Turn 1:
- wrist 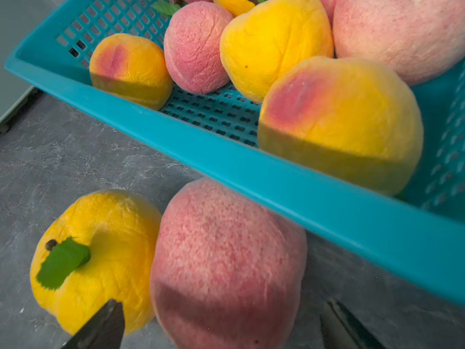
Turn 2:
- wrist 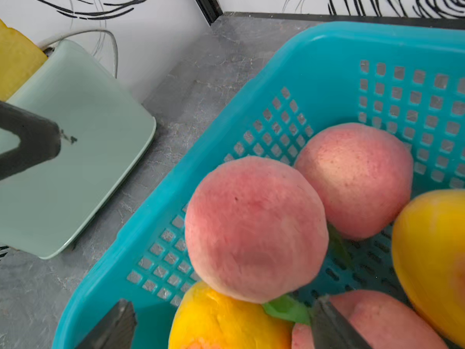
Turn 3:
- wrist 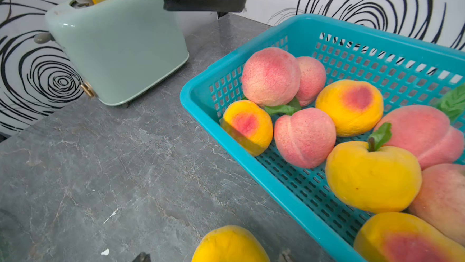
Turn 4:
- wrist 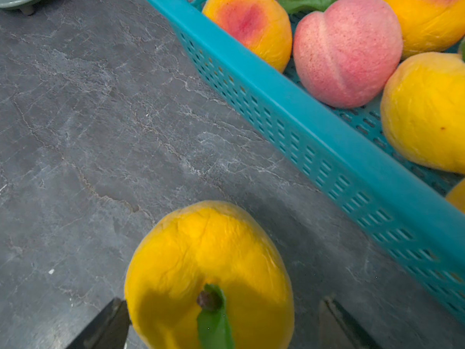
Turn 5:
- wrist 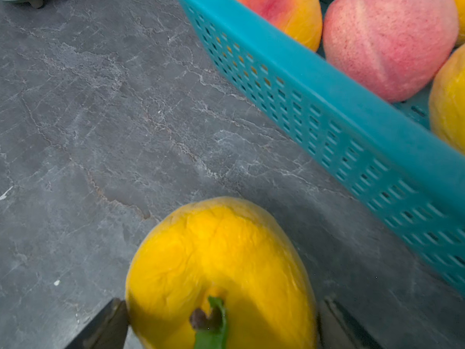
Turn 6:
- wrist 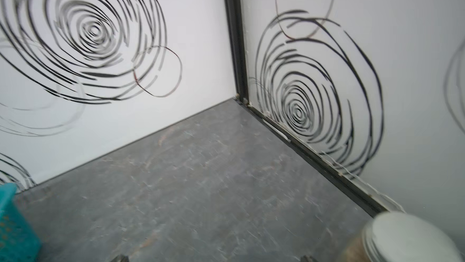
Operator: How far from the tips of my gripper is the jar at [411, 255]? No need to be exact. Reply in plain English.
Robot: From the fingertips, the distance to the jar at [411, 255] comes to 0.12 meters.
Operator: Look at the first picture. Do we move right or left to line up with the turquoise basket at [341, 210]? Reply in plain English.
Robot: To line up with the turquoise basket at [341, 210], the gripper must shift right.
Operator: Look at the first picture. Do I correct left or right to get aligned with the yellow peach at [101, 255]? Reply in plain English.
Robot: Relative to the gripper, the yellow peach at [101, 255] is on the left.
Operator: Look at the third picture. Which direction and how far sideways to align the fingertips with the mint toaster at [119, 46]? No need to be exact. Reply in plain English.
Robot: In the left-right direction, the mint toaster at [119, 46] is displaced from the claw by 0.17 meters left.
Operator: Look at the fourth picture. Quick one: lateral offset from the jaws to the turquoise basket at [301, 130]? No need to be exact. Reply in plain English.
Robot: With respect to the gripper tips, the lateral displacement of the turquoise basket at [301, 130] is 0.03 meters right.
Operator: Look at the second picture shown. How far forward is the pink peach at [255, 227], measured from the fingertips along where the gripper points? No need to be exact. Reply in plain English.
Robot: The gripper's remaining advance to be level with the pink peach at [255, 227] is 0.03 meters.
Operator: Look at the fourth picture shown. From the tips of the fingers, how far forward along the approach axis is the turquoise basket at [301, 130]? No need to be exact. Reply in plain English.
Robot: Moving straight along its axis, the tool tip reaches the level of the turquoise basket at [301, 130] after 0.02 meters.
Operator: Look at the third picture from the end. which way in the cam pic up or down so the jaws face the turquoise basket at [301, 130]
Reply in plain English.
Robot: To face the turquoise basket at [301, 130] head-on, the arm should shift in its camera frame up.
